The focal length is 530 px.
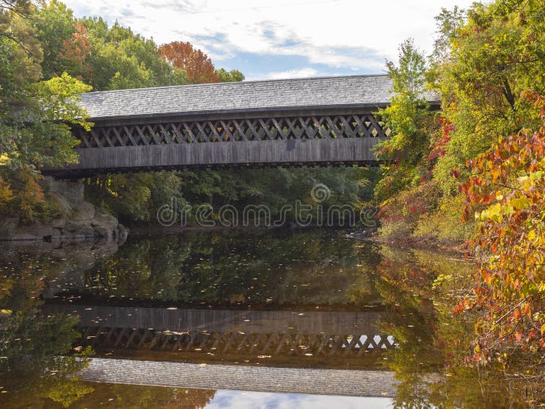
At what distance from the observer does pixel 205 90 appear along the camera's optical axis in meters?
23.0

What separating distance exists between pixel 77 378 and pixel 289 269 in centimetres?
798

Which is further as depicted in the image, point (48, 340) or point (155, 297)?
point (155, 297)

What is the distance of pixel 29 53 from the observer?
24.2 metres

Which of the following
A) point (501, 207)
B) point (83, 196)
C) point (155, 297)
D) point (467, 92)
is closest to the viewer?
point (501, 207)

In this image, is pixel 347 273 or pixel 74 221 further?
pixel 74 221

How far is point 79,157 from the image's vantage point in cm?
2250

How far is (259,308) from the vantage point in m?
7.66

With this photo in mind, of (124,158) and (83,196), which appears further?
(83,196)

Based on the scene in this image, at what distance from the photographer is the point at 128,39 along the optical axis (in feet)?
149

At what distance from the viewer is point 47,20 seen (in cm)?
3656

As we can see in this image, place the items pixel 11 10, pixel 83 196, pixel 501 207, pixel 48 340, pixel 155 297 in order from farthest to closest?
1. pixel 83 196
2. pixel 11 10
3. pixel 155 297
4. pixel 48 340
5. pixel 501 207

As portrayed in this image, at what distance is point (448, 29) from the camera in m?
16.5

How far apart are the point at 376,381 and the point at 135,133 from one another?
23.1 meters

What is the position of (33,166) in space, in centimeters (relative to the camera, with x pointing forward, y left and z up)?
(1925, 861, 136)

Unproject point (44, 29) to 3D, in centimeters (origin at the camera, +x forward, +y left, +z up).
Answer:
(3575, 1527, 1169)

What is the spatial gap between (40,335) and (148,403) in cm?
268

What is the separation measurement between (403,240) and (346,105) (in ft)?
17.4

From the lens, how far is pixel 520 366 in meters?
4.60

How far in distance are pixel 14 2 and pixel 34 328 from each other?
60.6ft

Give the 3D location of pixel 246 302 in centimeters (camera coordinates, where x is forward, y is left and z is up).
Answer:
(817, 39, -149)

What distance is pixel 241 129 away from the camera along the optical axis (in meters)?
21.3

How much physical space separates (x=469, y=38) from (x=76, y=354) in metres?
11.4
